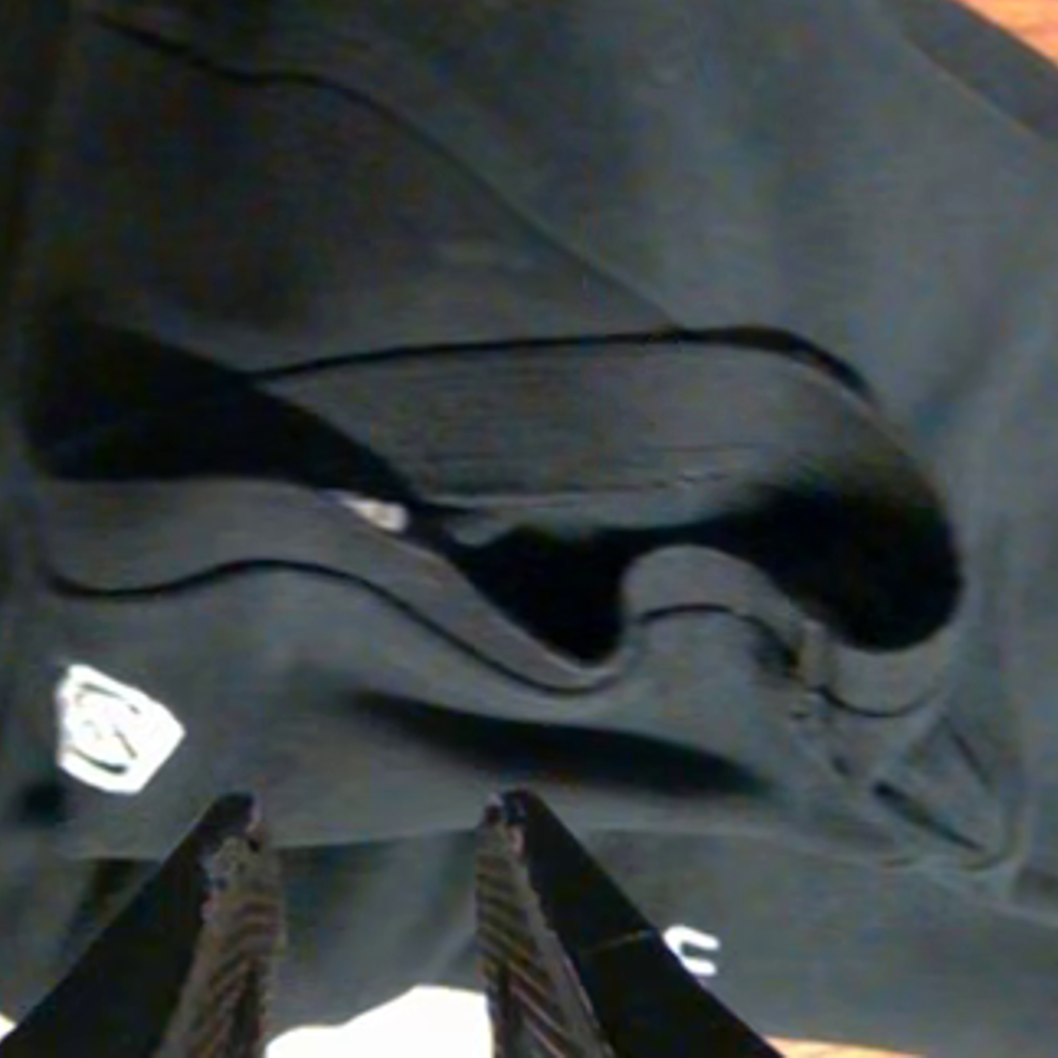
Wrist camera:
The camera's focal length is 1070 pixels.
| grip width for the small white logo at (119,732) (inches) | 0.6 |
